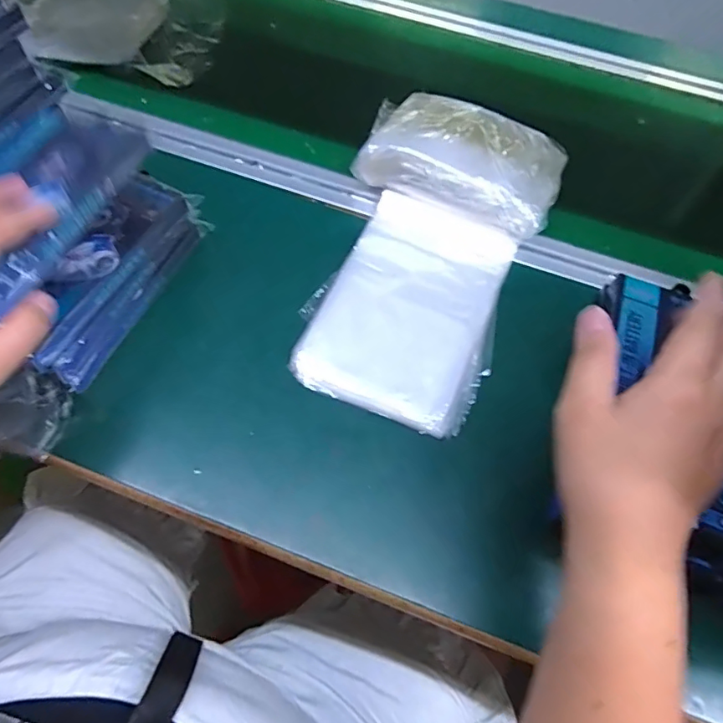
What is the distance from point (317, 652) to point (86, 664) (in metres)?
0.199

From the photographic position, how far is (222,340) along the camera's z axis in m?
0.398

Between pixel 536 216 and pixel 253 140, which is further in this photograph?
pixel 253 140

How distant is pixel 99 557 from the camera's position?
441 millimetres

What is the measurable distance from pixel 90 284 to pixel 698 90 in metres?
0.703

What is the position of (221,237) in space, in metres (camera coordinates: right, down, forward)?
(-0.124, -0.110, 0.449)

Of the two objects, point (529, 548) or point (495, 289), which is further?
point (495, 289)

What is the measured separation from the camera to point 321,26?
63.7cm

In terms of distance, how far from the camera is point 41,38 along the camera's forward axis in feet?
1.765

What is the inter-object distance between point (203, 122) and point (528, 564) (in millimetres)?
503

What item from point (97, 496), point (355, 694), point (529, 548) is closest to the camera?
point (529, 548)

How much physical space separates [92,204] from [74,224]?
0.67 inches

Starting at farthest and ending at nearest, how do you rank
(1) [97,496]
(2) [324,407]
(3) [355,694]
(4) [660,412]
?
(1) [97,496], (3) [355,694], (2) [324,407], (4) [660,412]

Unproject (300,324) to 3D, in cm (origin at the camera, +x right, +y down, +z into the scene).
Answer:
(-4.8, -3.0, 40.5)

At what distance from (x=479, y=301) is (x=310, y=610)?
34.6cm

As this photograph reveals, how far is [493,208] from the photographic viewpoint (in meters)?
0.435

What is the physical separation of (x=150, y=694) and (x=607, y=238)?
0.513 meters

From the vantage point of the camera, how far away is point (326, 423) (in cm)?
36.4

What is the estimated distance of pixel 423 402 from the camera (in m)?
0.371

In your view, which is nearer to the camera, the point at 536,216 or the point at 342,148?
the point at 536,216

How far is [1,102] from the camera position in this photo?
351mm

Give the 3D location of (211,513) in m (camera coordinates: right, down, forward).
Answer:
(-0.097, 0.098, 0.328)

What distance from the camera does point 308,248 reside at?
456 mm
